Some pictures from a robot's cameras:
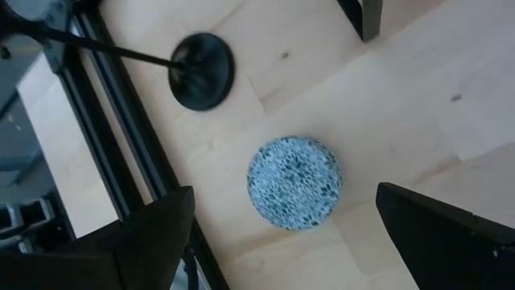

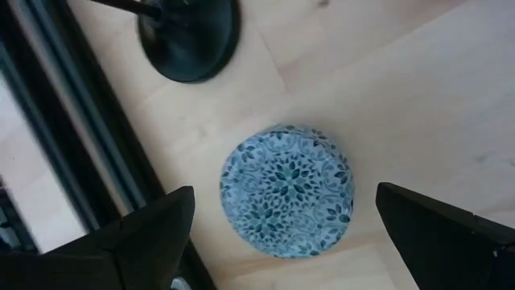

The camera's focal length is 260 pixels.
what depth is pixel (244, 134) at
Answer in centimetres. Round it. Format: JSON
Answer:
{"answer_cm": 16}
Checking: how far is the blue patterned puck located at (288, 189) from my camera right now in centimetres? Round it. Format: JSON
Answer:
{"answer_cm": 12}
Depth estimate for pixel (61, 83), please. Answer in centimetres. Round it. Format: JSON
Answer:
{"answer_cm": 19}
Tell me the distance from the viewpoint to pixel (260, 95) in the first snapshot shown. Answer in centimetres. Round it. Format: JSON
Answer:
{"answer_cm": 22}
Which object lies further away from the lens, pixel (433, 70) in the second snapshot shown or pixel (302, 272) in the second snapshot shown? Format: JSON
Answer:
{"answer": "pixel (302, 272) in the second snapshot shown"}
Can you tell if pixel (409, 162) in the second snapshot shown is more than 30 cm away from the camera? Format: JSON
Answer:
{"answer": false}
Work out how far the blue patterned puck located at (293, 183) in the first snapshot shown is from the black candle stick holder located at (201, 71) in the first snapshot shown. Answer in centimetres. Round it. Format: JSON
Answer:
{"answer_cm": 13}
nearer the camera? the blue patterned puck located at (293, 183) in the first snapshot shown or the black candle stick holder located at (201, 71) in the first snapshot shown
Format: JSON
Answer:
{"answer": "blue patterned puck"}
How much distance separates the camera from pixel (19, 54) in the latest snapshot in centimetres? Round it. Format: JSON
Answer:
{"answer_cm": 20}
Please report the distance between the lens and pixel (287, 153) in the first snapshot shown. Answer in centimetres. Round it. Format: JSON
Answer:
{"answer_cm": 18}
